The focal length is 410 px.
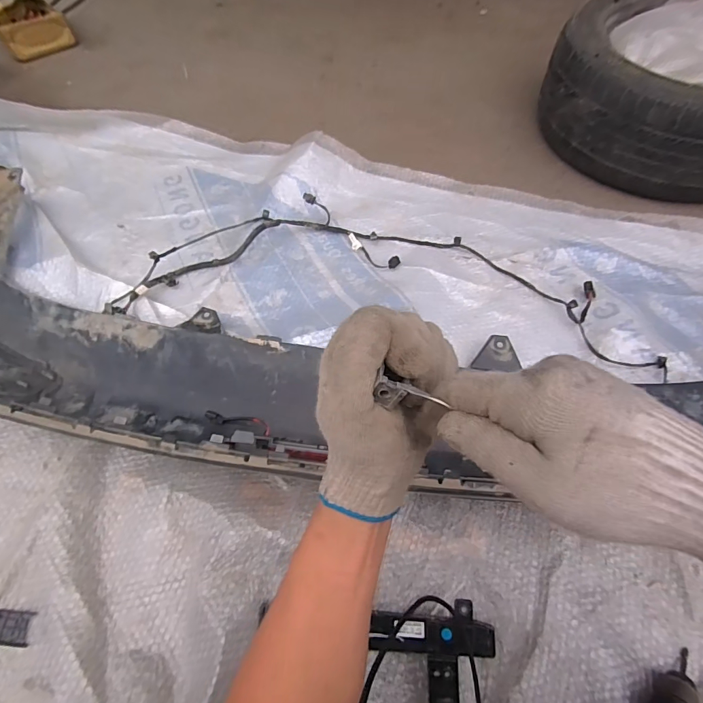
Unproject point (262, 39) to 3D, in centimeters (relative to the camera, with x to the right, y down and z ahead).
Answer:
(-30.1, -106.0, 143.0)

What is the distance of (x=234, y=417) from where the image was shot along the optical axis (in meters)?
0.691

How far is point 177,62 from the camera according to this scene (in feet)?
4.401

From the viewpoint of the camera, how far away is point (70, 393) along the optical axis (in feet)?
2.340

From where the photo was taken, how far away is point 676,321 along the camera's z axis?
0.773 m

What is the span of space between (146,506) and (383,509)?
509 millimetres

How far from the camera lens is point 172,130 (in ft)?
3.705

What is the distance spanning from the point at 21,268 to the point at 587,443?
107.0 centimetres

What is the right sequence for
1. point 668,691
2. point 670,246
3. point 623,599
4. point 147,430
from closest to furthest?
point 668,691 → point 623,599 → point 147,430 → point 670,246

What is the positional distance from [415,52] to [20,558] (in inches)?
64.96

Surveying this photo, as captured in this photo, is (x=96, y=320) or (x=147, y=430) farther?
(x=96, y=320)

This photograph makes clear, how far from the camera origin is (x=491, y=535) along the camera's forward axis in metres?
0.573

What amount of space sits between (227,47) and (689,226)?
57.35 inches

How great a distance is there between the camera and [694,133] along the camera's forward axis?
82.4 centimetres

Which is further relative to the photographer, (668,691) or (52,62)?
(52,62)

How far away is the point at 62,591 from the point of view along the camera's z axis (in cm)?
55.2

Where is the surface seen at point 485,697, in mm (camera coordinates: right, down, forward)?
(168, 436, 493)

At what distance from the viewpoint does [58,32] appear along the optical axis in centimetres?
139.0

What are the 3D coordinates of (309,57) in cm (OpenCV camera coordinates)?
(-13.3, -95.0, 135.3)

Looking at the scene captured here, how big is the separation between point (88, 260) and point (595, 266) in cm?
107.5

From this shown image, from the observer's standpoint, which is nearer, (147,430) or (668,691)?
(668,691)

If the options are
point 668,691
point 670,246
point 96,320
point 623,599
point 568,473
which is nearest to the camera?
point 568,473

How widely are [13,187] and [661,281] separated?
1396mm
